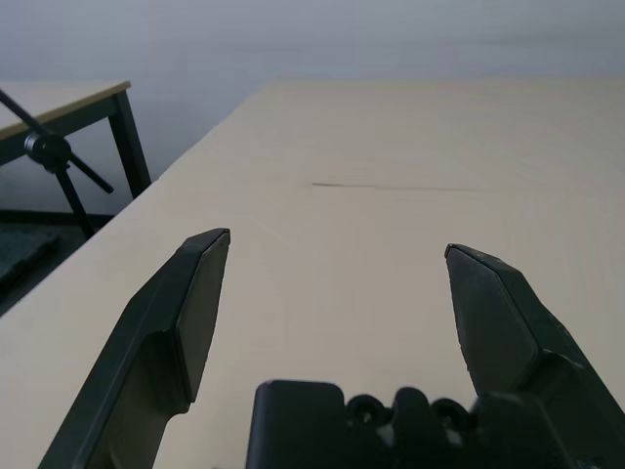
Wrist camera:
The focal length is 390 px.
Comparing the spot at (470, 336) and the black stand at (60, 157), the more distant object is the black stand at (60, 157).
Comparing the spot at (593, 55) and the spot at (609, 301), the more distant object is the spot at (593, 55).
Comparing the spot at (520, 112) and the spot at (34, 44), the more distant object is the spot at (34, 44).
